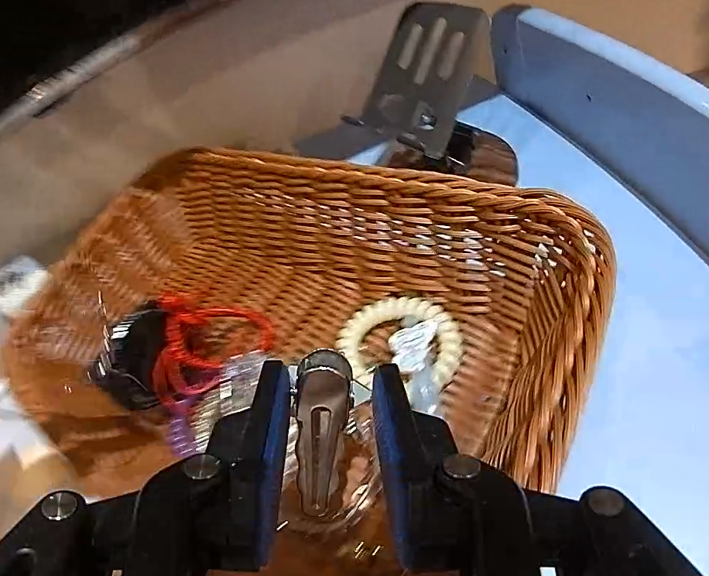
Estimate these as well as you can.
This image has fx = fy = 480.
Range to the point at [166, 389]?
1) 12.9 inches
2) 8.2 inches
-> 2)
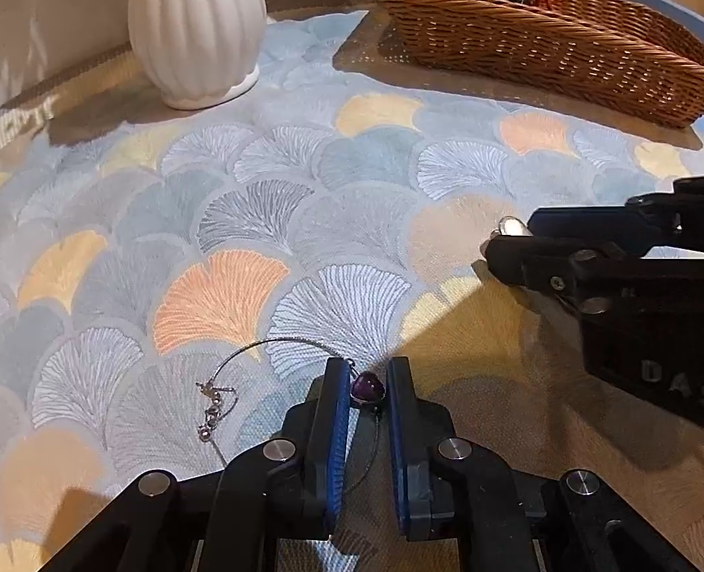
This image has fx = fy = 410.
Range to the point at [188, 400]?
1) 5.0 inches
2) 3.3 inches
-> 1)
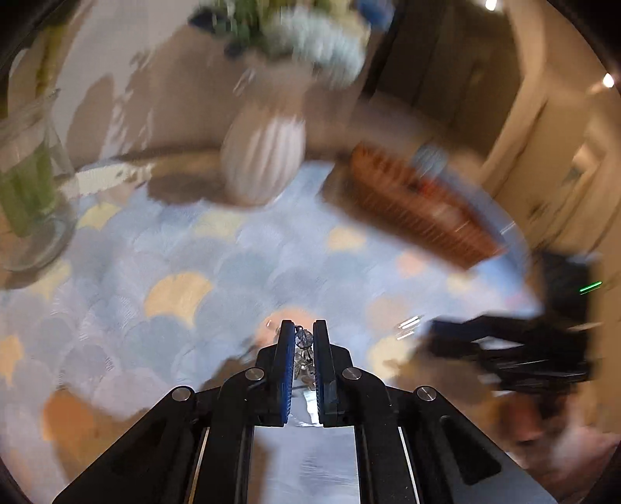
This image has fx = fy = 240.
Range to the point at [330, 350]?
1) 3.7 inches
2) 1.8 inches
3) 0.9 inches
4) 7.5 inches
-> 1)
